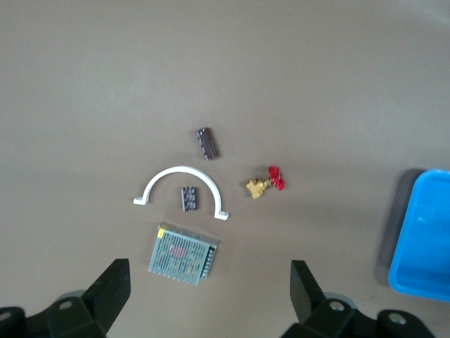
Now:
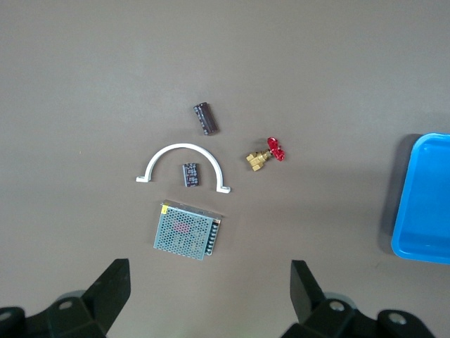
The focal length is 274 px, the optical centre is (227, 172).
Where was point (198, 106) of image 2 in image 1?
[200, 131]
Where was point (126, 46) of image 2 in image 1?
[129, 66]
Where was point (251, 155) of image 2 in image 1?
[251, 183]
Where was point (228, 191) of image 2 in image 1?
[226, 216]
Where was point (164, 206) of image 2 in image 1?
[160, 230]
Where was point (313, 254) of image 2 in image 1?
hidden
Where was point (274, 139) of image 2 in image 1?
[275, 168]
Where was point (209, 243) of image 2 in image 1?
[204, 267]
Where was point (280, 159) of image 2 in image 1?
[280, 189]
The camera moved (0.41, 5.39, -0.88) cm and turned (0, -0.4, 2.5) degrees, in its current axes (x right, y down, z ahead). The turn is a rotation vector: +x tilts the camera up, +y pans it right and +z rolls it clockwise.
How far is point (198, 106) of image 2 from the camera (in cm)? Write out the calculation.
Same point in image 1: (200, 131)
Lens distortion: small
Without the rotation = (200, 131) rotated by (0, 0.4, -2.5) degrees = (200, 132)
Shift in y = 132 - 106 = 26 px
Pixels from centre = 132 - 172 = -40 px
Depth = (focal length · move down - pixels from centre · move ahead) / shift = (274 · 5.39 - (-40) · (-0.88)) / 26 = (1476.86 - 35.2) / 26 = 1441.66 / 26 = 55.4 cm
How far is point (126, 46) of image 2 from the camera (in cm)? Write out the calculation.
Same point in image 1: (129, 66)
Lens distortion: small
Without the rotation = (129, 66) rotated by (0, 0.4, -2.5) degrees = (127, 71)
Shift in y = 71 - 46 = 25 px
Pixels from centre = 71 - 172 = -101 px
Depth = (focal length · move down - pixels from centre · move ahead) / shift = (274 · 5.39 - (-101) · (-0.88)) / 25 = (1476.86 - 88.88) / 25 = 1387.98 / 25 = 55.5 cm
